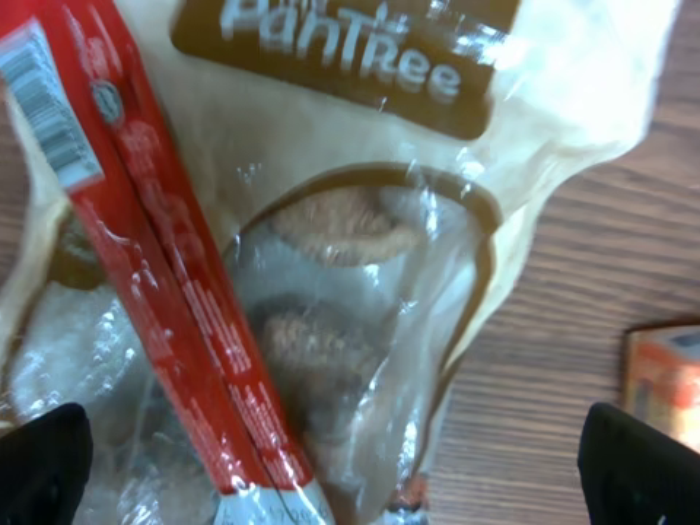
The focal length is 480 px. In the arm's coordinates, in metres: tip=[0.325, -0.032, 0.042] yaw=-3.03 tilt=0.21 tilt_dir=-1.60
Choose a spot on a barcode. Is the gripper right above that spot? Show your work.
Barcode: pixel (21, 53)
Spot straight below the gripper: (321, 379)
Error right in the image ≈ -0.062 m
Error up in the image ≈ 0.073 m
Image right, in the arm's axes = (cos(yaw), sin(yaw)) = (cos(-3.03), sin(-3.03)) = (-0.994, -0.111)
Image up, in the arm's axes = (-sin(yaw), cos(yaw)) = (0.111, -0.994)
Move = error right × image right + error up × image up = -0.062 × (-0.994, -0.111) + 0.073 × (0.111, -0.994) = (0.070, -0.066) m
New position = tip + move = (0.325, -0.032) + (0.070, -0.066) = (0.395, -0.098) m
Length of the move = √(0.070² + (-0.066)²) = 0.096 m
Lined up (within 0.02 m)? 0.096 ≥ 0.02, so no
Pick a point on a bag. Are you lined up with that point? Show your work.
Bag: pixel (387, 124)
Spot straight below the gripper: (321, 379)
Error right in the image ≈ 0.014 m
Error up in the image ≈ 0.060 m
Image right, in the arm's axes = (cos(yaw), sin(yaw)) = (cos(-3.03), sin(-3.03)) = (-0.994, -0.111)
Image up, in the arm's axes = (-sin(yaw), cos(yaw)) = (0.111, -0.994)
Move = error right × image right + error up × image up = 0.014 × (-0.994, -0.111) + 0.060 × (0.111, -0.994) = (-0.007, -0.061) m
New position = tip + move = (0.325, -0.032) + (-0.007, -0.061) = (0.318, -0.093) m
Length of the move = √((-0.007)² + (-0.061)²) = 0.061 m
Lined up (within 0.02 m)? 0.061 ≥ 0.02, so no
